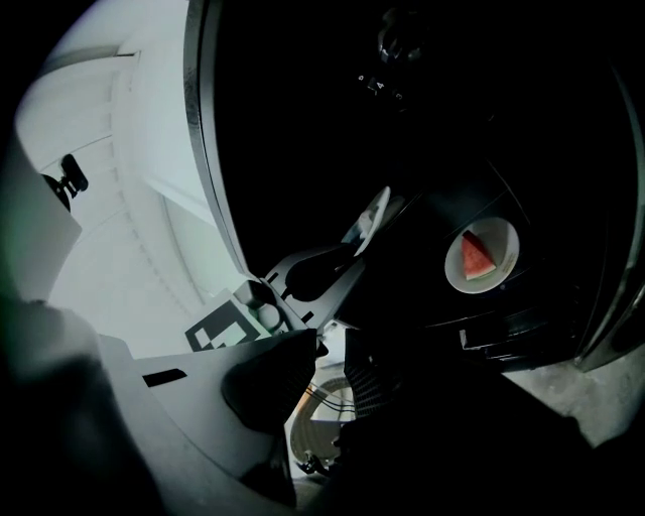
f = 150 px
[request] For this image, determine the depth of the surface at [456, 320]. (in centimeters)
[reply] It's about 20.3 cm away.
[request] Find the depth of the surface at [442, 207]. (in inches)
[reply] Its depth is about 10.4 in.
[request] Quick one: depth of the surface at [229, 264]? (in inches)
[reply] The camera is 46.8 in from the surface at [229, 264].
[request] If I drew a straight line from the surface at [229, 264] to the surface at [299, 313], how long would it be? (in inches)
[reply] The distance is about 52.8 in.
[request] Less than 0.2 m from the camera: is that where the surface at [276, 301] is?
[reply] yes
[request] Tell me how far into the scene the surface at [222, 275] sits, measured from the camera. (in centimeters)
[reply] 137.5 cm.
